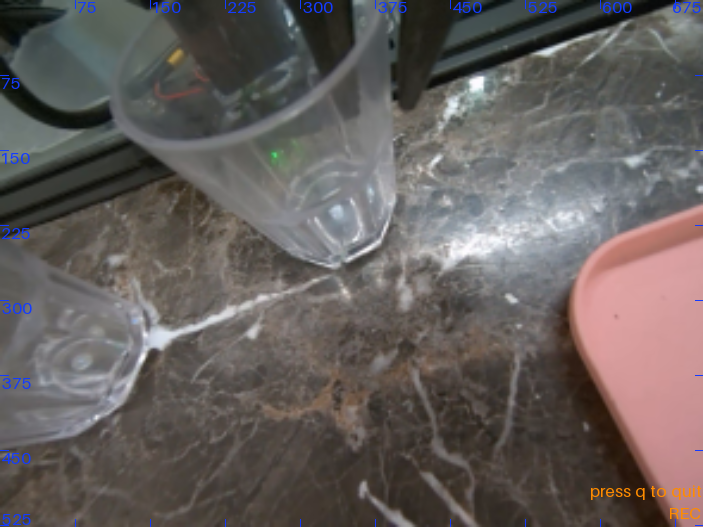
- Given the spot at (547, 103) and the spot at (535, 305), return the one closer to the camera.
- The spot at (535, 305)
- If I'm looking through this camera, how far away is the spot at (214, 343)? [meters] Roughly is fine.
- About 0.16 m
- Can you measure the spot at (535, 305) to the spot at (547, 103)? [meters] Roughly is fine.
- About 0.11 m
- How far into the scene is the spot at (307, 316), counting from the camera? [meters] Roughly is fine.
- About 0.15 m
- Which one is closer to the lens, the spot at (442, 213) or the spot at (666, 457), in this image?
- The spot at (666, 457)
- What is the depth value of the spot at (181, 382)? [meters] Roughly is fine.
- About 0.15 m
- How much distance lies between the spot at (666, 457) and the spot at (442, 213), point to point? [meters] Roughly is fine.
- About 0.12 m
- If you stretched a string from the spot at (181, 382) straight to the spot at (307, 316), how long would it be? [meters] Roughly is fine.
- About 0.07 m
